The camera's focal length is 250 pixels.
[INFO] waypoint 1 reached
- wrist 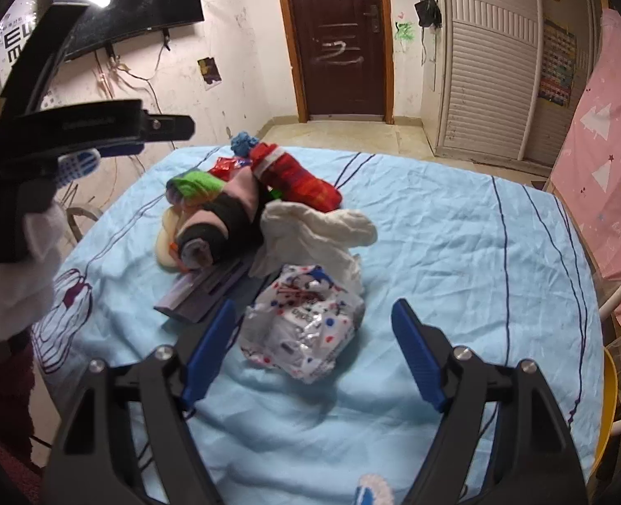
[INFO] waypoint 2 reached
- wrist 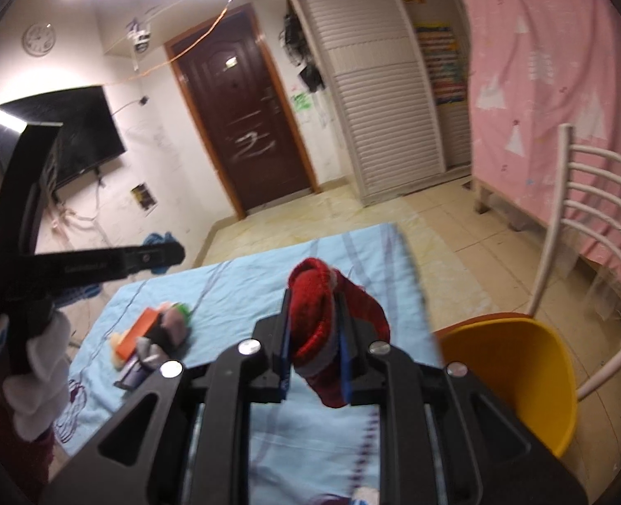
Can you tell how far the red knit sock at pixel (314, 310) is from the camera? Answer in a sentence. It's roughly 10.3 cm from the lens.
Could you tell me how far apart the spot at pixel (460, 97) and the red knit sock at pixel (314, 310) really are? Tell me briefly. ~226.4 cm
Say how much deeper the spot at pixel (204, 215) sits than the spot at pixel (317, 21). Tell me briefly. Around 129.8 cm, I think.
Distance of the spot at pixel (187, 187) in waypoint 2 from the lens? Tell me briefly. 225.6 cm.
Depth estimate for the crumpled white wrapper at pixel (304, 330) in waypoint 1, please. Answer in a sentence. The crumpled white wrapper at pixel (304, 330) in waypoint 1 sits about 12.0 cm away.
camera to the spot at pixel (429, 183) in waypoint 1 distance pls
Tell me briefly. About 22.6 cm.
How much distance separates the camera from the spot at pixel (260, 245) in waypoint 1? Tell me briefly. Somewhere near 18.0 cm.
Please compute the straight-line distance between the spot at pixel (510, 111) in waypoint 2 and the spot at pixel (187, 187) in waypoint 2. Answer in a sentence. That's roughly 263.6 cm.
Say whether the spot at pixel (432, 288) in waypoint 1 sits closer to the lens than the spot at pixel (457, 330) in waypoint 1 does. no
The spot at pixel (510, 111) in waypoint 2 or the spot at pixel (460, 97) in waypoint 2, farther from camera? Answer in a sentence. The more distant is the spot at pixel (460, 97) in waypoint 2.
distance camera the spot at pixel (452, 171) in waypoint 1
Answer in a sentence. I'd estimate 23.4 cm.
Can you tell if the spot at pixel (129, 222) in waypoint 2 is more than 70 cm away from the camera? yes
